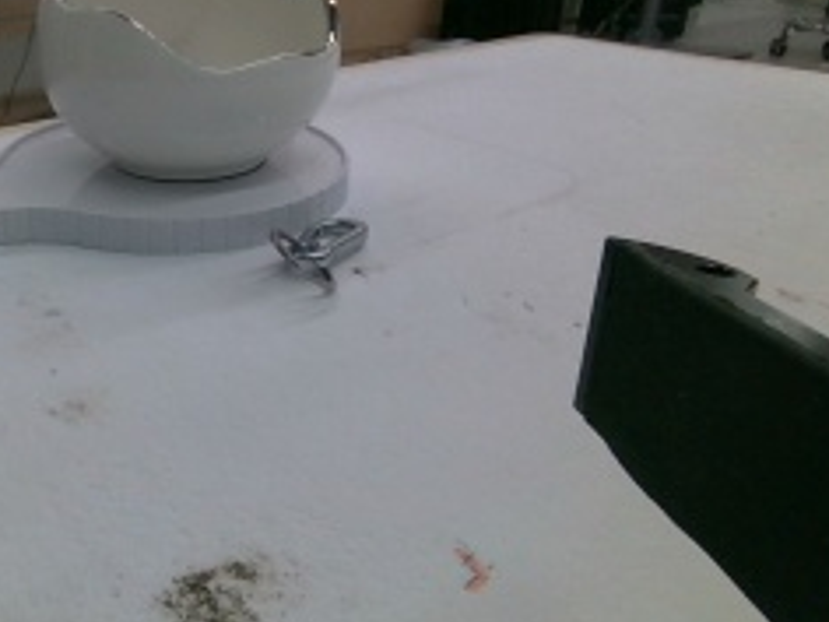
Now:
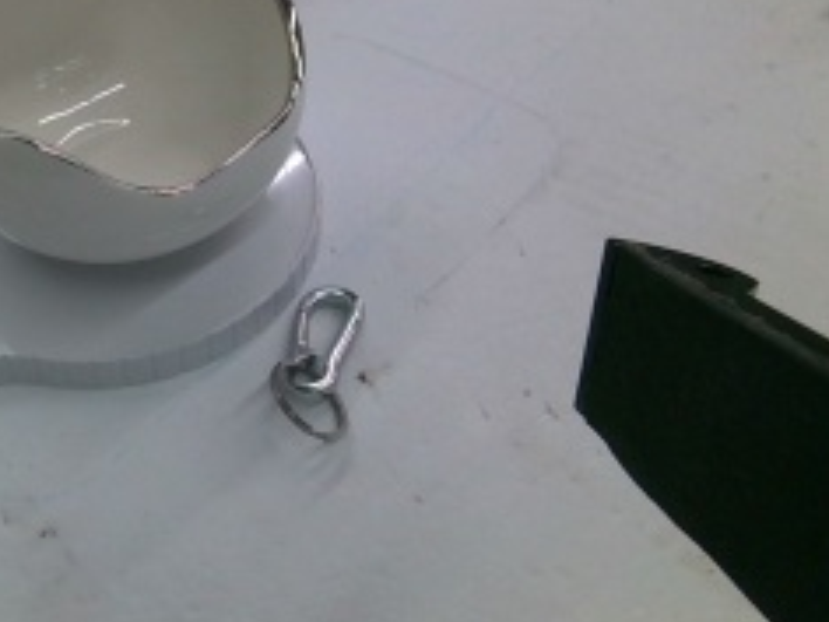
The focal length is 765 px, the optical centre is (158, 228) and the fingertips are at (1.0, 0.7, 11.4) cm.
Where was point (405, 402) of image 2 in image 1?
[393, 287]
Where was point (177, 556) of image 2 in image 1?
[159, 335]
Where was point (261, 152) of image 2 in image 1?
[289, 70]
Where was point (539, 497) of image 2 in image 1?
[502, 345]
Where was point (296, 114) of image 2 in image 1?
[325, 61]
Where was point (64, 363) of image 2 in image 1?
[103, 221]
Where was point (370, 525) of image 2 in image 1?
[339, 340]
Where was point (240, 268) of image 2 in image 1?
[266, 192]
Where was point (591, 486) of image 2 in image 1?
[555, 344]
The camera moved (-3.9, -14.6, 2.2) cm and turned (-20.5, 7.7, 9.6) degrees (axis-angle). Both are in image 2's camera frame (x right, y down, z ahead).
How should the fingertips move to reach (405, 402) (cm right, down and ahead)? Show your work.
In image 1: (393, 287)
Lens distortion: small
With the camera's turn undone = (393, 287) rotated by (20.5, -7.7, -9.6) degrees = (275, -22)
Disparity in y = -22 − 402 = -424 px
Pixels from centre = -22 − 228 = -250 px
Depth = (focal length × move down − pixels from centre × move ahead) / disparity = (765 × (-14.6) − (-250) × 2.2) / (-424) = (-11169 − (-550)) / (-424) = -10619 / (-424) = 25.0 cm
Right of the camera = (x − centre x) × depth / focal length = (405 − 158) × 25.0 / 765 = 8.1 cm
Down from the camera = (y − centre y) × depth / focal length = (402 − 228) × 25.0 / 765 = 5.7 cm
Offset = (right, down, depth) − fingertips = (8.1, 5.7, 25.0) − (1.0, 0.7, 11.4) = (7.1, 5.0, 13.6) cm
If I closed now, would that point be between the fingertips? no
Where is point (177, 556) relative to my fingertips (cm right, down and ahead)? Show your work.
In image 1: (159, 335)
Lens distortion: small
With the camera's turn undone = (159, 335) rotated by (20.5, -7.7, -9.6) degrees = (49, 66)
Disparity in y = 66 − 556 = -490 px
Pixels from centre = 66 − 228 = -162 px
Depth = (focal length × move down − pixels from centre × move ahead) / disparity = (765 × (-14.6) − (-162) × 2.2) / (-490) = (-11169 − (-356.4)) / (-490) = -10812.6 / (-490) = 22.1 cm
Right of the camera = (x − centre x) × depth / focal length = (177 − 158) × 22.1 / 765 = 0.5 cm
Down from the camera = (y − centre y) × depth / focal length = (556 − 228) × 22.1 / 765 = 9.5 cm
Offset = (right, down, depth) − fingertips = (0.5, 9.5, 22.1) − (1.0, 0.7, 11.4) = (-0.5, 8.8, 10.7) cm
If I closed now, would that point be between the fingertips? no
